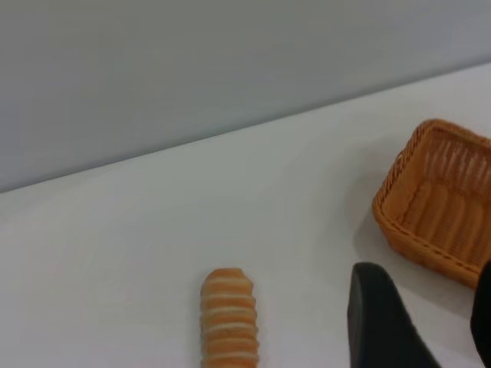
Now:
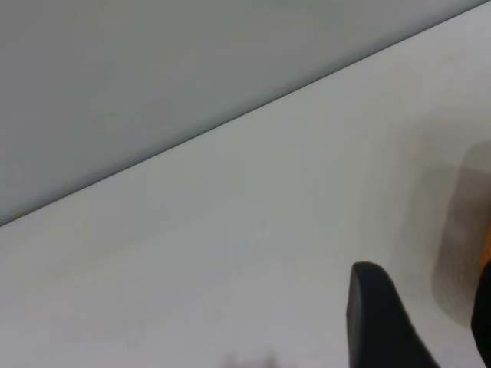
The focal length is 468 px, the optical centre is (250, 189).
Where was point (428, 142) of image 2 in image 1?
[373, 154]
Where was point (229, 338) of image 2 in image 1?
[207, 254]
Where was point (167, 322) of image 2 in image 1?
[167, 240]
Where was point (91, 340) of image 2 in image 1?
[115, 244]
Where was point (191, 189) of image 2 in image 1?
[199, 166]
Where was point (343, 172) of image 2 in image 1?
[308, 166]
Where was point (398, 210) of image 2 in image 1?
[342, 193]
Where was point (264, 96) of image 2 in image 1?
[262, 116]
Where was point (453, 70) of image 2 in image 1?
[403, 112]
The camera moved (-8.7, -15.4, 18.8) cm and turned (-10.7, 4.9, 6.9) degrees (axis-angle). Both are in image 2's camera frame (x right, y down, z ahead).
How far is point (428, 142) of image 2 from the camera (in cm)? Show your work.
In image 1: (373, 154)
Lens distortion: small
Without the rotation = (373, 154) rotated by (10.7, -4.9, -6.9) degrees = (324, 53)
Disparity in x = 324 - 428 = -104 px
Pixels from centre = 324 - 250 = 74 px
Depth = (focal length * move right - pixels from centre * move ahead) / disparity = (468 * (-8.7) - 74 * 18.8) / (-104) = (-4071.6 - 1391.2) / (-104) = -5462.8 / (-104) = 52.5 cm
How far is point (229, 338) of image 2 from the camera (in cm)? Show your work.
In image 1: (207, 254)
Lens distortion: small
Without the rotation = (207, 254) rotated by (10.7, -4.9, -6.9) degrees = (170, 174)
Disparity in y = 174 - 338 = -164 px
Pixels from centre = 174 - 189 = -15 px
Depth = (focal length * move down - pixels from centre * move ahead) / disparity = (468 * (-15.4) - (-15) * 18.8) / (-164) = (-7207.2 - (-282)) / (-164) = -6925.2 / (-164) = 42.2 cm
